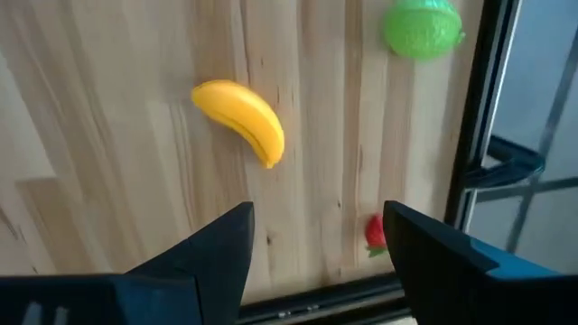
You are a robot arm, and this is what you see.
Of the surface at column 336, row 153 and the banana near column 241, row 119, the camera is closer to the banana near column 241, row 119.
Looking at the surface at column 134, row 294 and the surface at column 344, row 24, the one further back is the surface at column 344, row 24.
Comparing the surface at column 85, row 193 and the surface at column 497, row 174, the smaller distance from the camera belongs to the surface at column 85, row 193.
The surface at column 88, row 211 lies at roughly 27.4 cm from the camera.
